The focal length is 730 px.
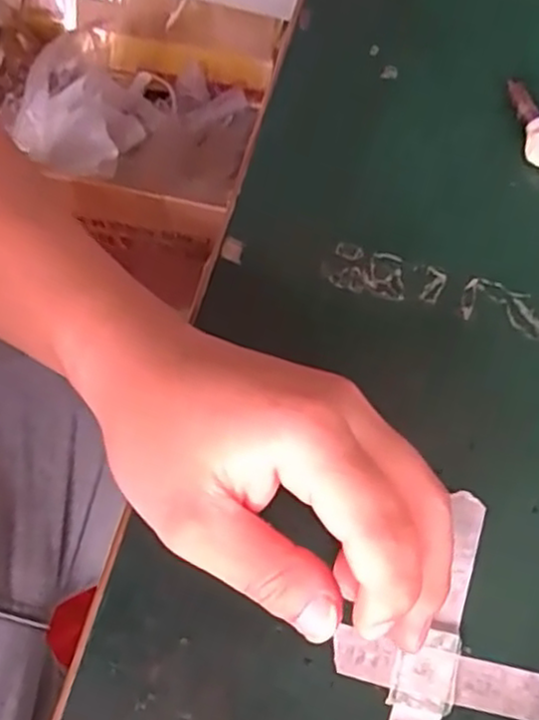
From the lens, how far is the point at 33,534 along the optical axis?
1.405 feet

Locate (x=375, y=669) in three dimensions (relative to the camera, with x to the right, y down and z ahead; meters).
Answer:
(0.040, 0.118, 0.259)

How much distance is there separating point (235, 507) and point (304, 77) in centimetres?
21.9

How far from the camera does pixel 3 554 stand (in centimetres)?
41.8

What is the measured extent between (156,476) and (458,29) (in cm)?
25.6

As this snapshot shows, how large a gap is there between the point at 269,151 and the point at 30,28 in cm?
44.4

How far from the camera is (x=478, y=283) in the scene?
314 millimetres

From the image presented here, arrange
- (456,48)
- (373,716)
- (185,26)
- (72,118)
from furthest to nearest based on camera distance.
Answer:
(185,26) > (72,118) > (456,48) > (373,716)

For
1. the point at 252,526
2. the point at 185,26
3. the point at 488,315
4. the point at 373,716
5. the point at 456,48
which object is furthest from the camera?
the point at 185,26

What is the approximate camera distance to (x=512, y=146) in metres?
0.337

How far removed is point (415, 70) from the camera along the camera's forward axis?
35.2cm

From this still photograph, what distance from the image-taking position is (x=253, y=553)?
22.6cm

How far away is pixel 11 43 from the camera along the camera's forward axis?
2.276ft

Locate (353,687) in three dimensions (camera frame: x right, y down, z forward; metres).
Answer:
(0.032, 0.124, 0.257)

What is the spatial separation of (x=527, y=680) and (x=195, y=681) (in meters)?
0.126

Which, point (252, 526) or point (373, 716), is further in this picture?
point (373, 716)

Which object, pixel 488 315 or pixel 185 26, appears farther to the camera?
pixel 185 26

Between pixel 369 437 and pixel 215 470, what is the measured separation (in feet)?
0.161

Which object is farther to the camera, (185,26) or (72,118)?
(185,26)

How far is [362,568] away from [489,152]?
211mm

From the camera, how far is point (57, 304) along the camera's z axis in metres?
0.269

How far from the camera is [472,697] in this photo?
0.834 ft

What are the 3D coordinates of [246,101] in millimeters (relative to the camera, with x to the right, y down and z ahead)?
(-20, -224, 696)
